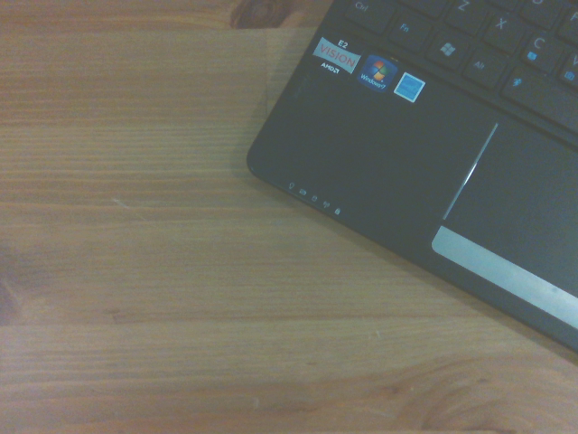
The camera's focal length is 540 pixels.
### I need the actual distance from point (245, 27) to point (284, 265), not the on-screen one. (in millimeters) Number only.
118

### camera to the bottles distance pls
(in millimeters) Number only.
not in frame

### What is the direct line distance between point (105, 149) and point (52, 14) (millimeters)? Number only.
75

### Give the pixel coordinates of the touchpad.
(524, 200)

